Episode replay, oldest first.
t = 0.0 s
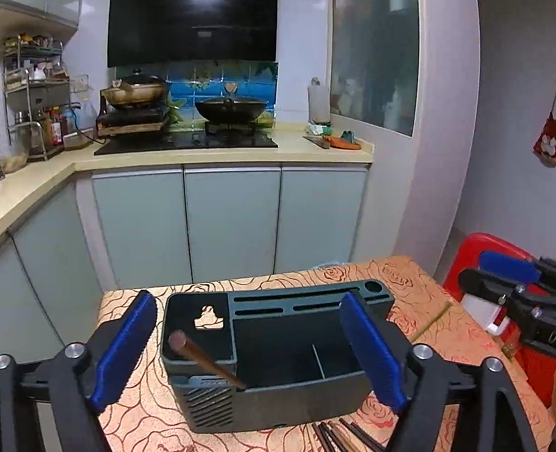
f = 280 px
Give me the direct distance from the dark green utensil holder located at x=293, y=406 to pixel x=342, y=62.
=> It comes to 147.4 centimetres.
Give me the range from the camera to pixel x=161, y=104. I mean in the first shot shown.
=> About 107.1 centimetres.
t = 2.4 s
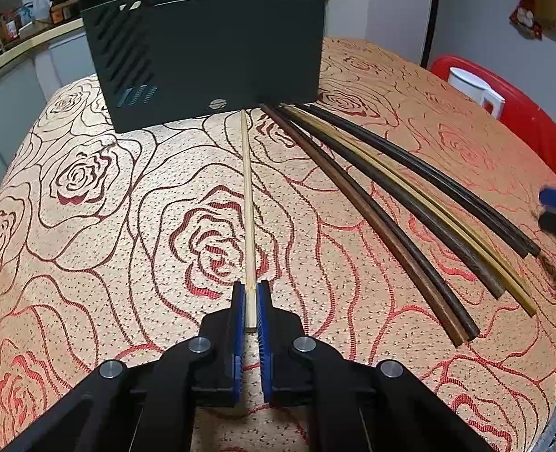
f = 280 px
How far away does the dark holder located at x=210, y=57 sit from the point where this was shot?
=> Close to 20.1 centimetres.
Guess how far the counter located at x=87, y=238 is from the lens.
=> Around 14.5 centimetres.
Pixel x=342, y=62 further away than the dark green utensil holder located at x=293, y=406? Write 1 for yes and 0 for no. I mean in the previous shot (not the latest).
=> 1
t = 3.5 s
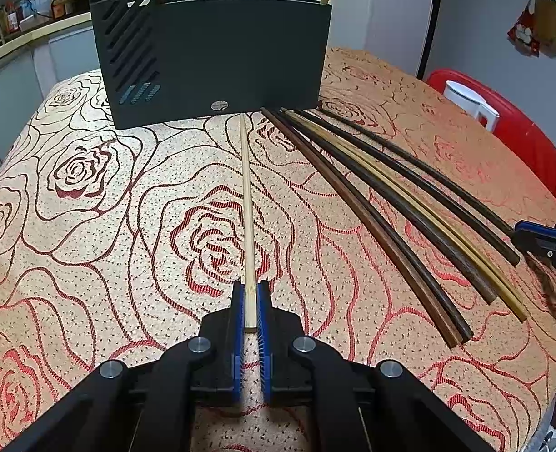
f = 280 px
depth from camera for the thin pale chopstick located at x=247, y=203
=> Roughly 17.3 centimetres from the viewpoint.
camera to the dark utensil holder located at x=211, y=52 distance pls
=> Roughly 19.8 centimetres from the viewpoint.
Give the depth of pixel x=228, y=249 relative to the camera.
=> 14.7 centimetres or so.
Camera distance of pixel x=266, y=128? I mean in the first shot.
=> 147.2 centimetres, roughly.
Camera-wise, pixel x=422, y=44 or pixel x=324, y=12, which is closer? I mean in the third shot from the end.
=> Going with pixel x=422, y=44.
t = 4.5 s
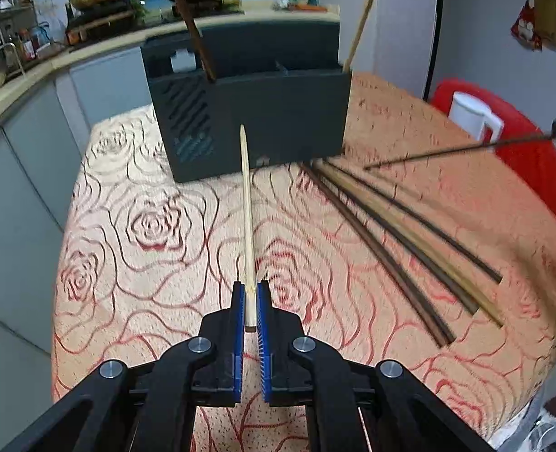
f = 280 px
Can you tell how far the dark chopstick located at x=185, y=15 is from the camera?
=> Its depth is about 16.0 centimetres.
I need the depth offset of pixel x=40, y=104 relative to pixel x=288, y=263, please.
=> Pixel x=40, y=104 sits 39.5 centimetres further back.
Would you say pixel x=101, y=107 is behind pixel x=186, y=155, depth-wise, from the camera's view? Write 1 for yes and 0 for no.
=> 1
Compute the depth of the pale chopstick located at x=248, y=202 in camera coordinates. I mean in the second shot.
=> It's 17.0 centimetres away.
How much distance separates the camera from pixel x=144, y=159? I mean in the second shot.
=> Approximately 19.6 centimetres.
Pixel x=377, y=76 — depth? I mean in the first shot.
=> 98.9 centimetres or so.
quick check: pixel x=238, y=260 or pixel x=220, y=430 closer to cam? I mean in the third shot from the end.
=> Pixel x=220, y=430 is the nearer one.
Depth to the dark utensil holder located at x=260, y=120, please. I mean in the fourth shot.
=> That's 27.3 centimetres.
